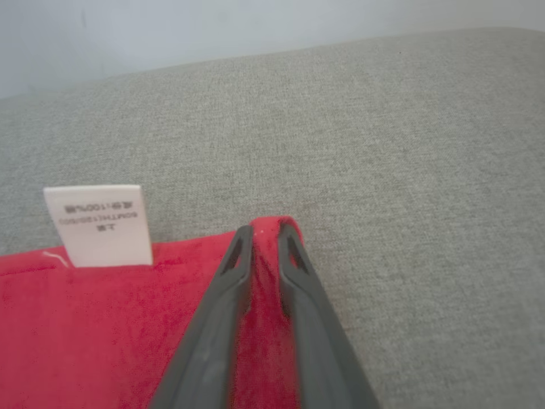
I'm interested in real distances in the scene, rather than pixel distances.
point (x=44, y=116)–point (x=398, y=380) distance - 25.9cm
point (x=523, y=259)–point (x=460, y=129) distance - 7.4cm
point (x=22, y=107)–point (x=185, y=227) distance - 20.3cm
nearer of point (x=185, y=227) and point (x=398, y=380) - point (x=398, y=380)
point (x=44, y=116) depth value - 19.8cm
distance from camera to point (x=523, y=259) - 9.8cm
